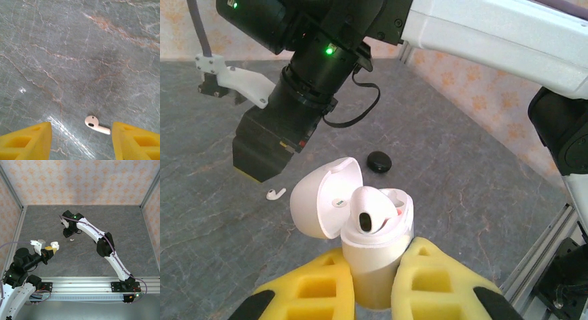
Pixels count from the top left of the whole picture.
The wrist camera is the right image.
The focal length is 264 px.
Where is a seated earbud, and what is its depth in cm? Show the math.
Pixel: (368, 215)
Edges: (354, 190), (382, 225)
Size in the image = √((382 - 354)² + (225 - 190)²) = 45 px
Actual size ≈ 1.3 cm
Distance from the camera = focal length × actual size / size in the image = 264 × 1.3 / 45 = 7.6 cm
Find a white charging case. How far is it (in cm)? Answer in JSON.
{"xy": [372, 256], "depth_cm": 7.4}
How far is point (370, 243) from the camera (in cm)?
7.4
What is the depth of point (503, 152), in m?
0.734
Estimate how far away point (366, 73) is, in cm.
79.6
